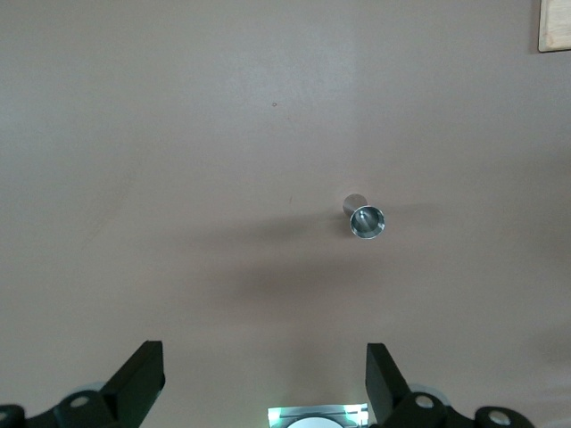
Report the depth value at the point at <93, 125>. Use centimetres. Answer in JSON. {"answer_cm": 55.7}
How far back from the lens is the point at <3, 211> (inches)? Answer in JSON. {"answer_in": 23.3}
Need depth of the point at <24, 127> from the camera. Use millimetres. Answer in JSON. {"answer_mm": 559}
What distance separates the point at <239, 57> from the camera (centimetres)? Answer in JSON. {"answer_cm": 53.2}
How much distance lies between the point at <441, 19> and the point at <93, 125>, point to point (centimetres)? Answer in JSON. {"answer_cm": 56.9}
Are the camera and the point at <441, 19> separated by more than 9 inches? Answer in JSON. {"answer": true}
